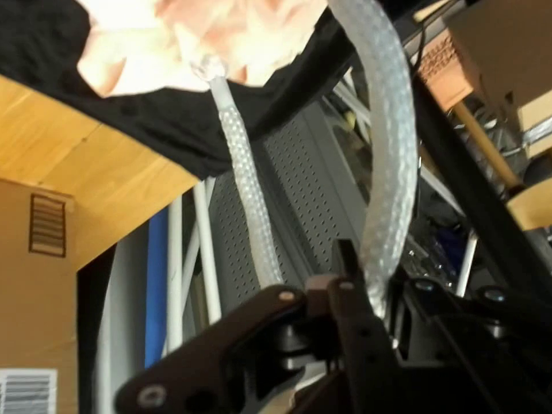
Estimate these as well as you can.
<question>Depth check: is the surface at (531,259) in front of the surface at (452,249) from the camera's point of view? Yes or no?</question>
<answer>yes</answer>
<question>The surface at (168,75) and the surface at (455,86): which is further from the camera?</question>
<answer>The surface at (455,86), I'd say.</answer>
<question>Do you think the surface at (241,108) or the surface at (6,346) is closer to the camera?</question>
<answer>It's the surface at (6,346).</answer>
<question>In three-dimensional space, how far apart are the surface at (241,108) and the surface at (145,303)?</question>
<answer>Around 103.7 cm.</answer>
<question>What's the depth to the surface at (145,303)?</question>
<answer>It's 133.8 cm away.</answer>
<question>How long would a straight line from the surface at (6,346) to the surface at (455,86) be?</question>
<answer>Somewhere around 107.3 cm.</answer>
